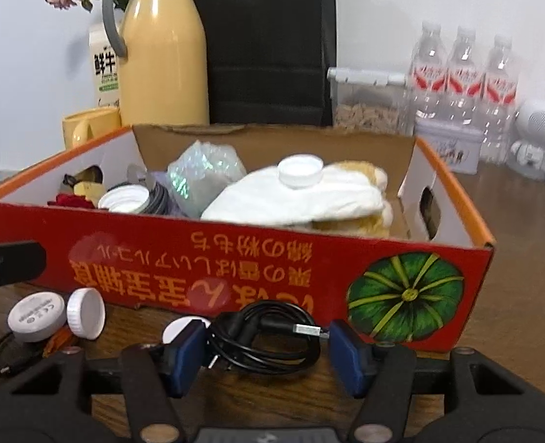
| nearer of pixel (x=118, y=147) and pixel (x=470, y=386) | pixel (x=470, y=386) |
| lens-to-pixel (x=268, y=419) distance (cm) | 14.7 |
| camera range to pixel (x=518, y=226) (cm) | 32.7 |
| sensor-to-pixel (x=171, y=126) distance (cm) | 39.2 |
| depth at pixel (x=460, y=137) (cm) | 46.4 |
| pixel (x=235, y=265) depth (cm) | 17.6 |
